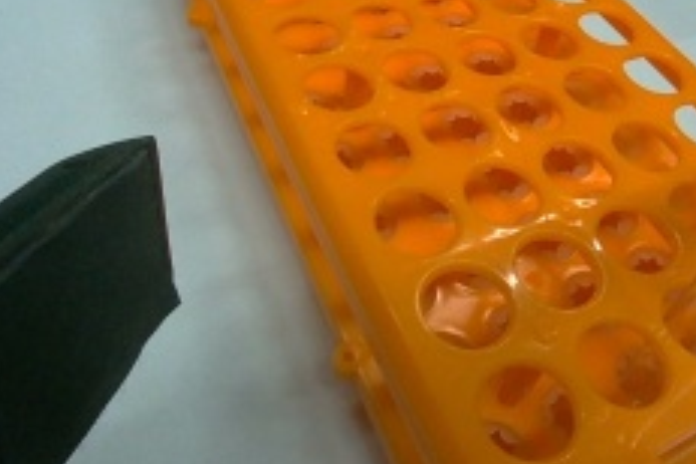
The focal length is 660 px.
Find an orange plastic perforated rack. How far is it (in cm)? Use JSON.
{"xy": [516, 164], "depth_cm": 16.0}
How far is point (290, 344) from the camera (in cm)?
17.1
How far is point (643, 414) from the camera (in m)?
0.122
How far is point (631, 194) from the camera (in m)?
0.159
